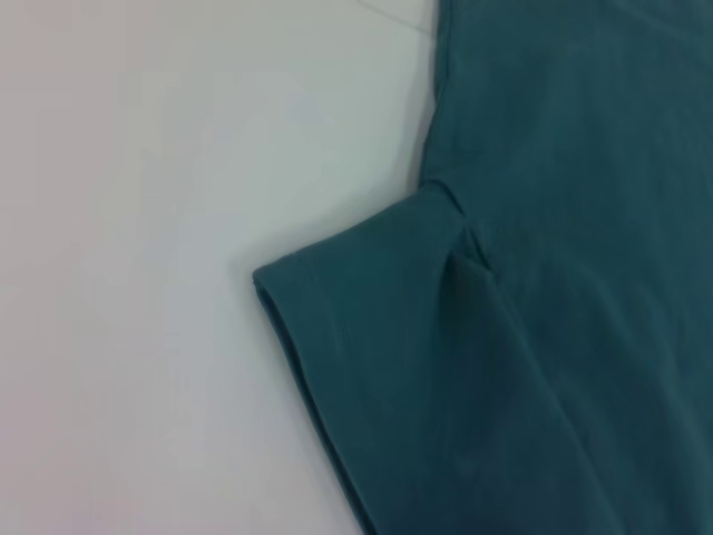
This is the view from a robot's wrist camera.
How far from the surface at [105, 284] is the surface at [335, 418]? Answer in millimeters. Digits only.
74
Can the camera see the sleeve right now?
yes
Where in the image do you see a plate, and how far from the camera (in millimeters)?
no plate in this image
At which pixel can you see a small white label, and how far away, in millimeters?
not visible
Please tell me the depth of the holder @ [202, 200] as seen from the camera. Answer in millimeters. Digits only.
no holder in this image
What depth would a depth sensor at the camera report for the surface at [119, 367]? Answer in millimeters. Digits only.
179
